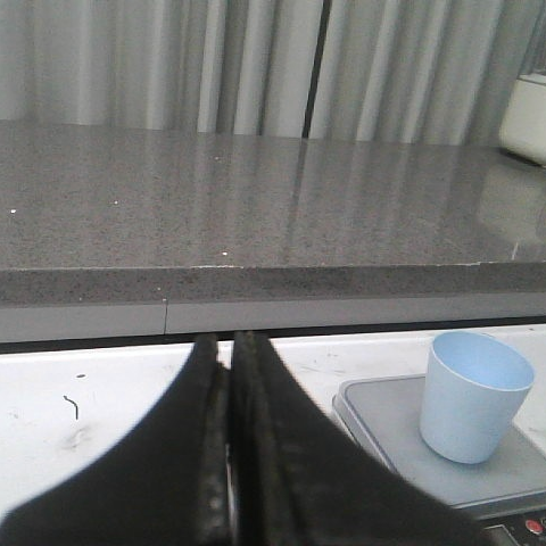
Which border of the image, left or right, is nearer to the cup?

Right.

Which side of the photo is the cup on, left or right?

Right.

